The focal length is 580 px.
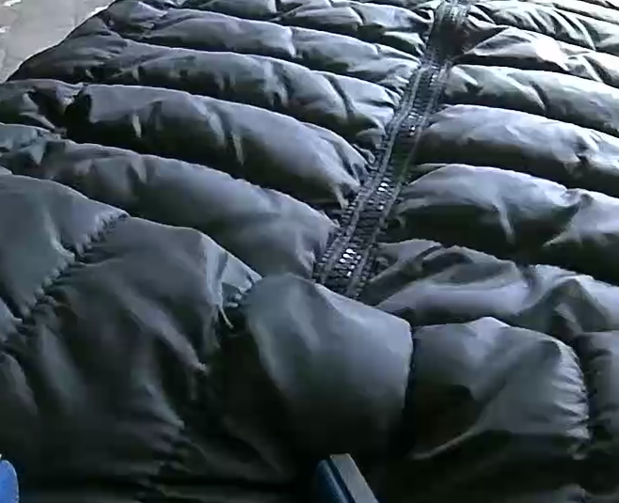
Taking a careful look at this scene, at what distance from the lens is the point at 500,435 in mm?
116

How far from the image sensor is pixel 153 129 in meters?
0.197

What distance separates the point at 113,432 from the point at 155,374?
0.016m

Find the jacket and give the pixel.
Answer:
(347,246)

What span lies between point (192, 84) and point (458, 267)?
127 millimetres

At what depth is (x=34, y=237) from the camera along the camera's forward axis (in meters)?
0.144

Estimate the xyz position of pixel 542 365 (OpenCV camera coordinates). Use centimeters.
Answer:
(5.5, 2.4, 12.5)

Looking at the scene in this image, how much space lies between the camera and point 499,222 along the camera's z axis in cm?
16.9

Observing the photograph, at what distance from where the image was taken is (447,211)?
0.573 feet

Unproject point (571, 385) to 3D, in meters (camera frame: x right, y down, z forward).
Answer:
(0.062, 0.028, 0.122)

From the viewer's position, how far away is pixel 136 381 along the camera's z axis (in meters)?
0.122

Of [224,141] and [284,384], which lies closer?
[284,384]

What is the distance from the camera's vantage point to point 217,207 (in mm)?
171

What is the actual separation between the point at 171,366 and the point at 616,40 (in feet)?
0.909

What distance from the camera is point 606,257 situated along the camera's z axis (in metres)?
0.155

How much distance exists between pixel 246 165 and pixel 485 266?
3.23 inches
